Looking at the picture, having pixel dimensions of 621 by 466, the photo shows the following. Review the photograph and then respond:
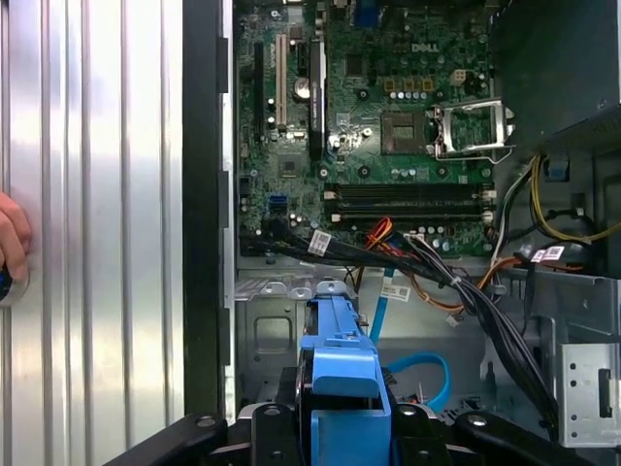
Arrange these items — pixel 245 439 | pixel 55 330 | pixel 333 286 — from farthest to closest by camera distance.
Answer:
pixel 55 330 → pixel 333 286 → pixel 245 439

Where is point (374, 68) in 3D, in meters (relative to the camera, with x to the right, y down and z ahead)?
(0.064, -0.165, 0.374)

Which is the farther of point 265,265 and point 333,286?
point 265,265

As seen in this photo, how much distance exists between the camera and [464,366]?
38.5cm

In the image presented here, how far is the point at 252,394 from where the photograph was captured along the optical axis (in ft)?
1.24

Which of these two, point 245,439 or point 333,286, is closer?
point 245,439

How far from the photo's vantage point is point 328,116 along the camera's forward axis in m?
0.37

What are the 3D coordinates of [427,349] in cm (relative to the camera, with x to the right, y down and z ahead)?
(12.0, 11.3, 38.5)

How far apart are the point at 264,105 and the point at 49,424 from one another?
382 mm

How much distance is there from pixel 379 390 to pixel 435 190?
0.932 ft

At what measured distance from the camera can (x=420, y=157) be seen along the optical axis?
373 mm

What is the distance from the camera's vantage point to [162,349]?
38.4cm

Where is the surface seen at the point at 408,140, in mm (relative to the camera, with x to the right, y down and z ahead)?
(97, -94, 372)

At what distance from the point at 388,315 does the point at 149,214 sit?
0.26 meters

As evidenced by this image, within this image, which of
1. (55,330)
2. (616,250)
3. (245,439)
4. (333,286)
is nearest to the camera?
(245,439)

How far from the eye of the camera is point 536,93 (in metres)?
0.32

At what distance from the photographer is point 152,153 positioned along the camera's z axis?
0.39 metres

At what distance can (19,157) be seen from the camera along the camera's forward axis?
15.10 inches

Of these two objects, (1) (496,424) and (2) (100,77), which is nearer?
(1) (496,424)

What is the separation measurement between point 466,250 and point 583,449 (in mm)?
180

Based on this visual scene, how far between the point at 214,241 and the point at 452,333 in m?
0.28

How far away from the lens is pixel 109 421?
0.38 meters

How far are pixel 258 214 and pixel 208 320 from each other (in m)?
0.17
